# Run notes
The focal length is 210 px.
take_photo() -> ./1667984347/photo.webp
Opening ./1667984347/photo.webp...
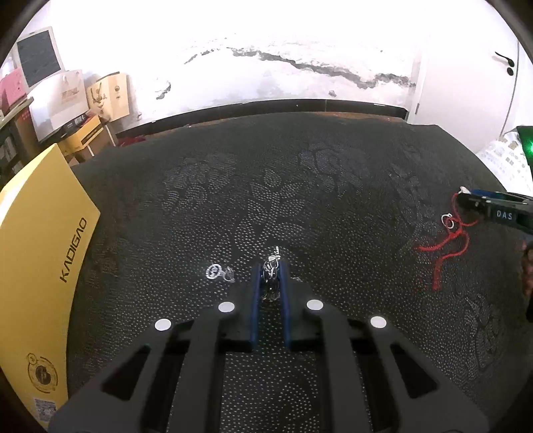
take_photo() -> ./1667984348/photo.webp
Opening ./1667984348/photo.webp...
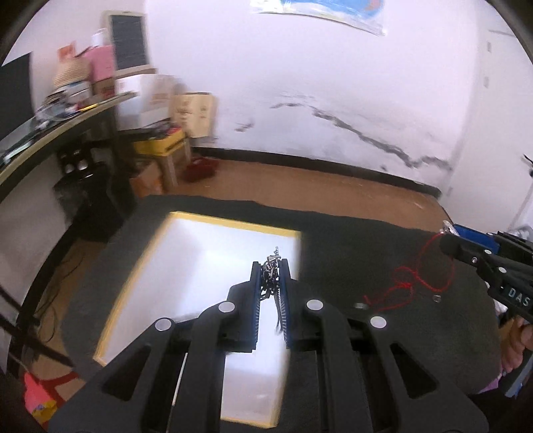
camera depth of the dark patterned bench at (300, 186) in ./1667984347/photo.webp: 20.3 centimetres
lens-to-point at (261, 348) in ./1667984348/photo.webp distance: 29.3 centimetres
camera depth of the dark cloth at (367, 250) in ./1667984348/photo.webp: 47.8 centimetres
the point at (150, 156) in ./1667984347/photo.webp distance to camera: 26.6 centimetres
